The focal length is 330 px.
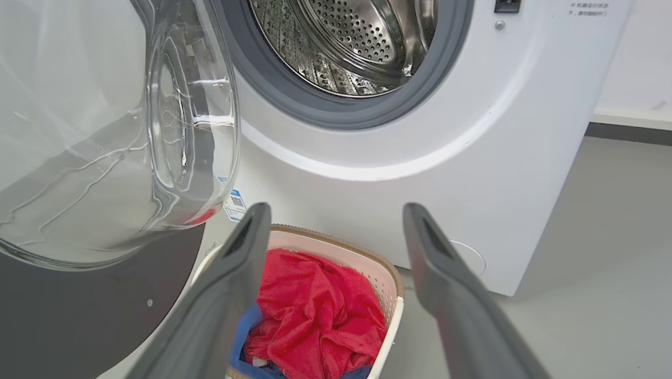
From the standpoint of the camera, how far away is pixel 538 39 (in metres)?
0.313

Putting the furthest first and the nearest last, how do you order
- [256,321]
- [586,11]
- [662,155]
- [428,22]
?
1. [662,155]
2. [428,22]
3. [256,321]
4. [586,11]

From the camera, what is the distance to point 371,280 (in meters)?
0.542

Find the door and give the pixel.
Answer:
(34, 333)

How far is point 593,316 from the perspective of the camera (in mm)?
550

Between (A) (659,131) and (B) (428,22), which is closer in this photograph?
(B) (428,22)

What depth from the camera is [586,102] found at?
32.5 cm

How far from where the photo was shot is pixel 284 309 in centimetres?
52.9

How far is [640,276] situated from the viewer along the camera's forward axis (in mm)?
591

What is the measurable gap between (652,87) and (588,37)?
71.4cm

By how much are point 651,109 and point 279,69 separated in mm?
896

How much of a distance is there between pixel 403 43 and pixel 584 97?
0.496 metres

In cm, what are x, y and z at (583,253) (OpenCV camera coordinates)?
(47.9, 12.3, 64.2)

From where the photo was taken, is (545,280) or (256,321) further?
(545,280)

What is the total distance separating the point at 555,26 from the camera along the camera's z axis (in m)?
0.294

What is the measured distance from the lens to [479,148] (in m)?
0.402

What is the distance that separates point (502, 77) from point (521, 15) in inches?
2.39

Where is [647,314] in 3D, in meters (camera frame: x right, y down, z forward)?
(0.517, 0.208, 0.538)
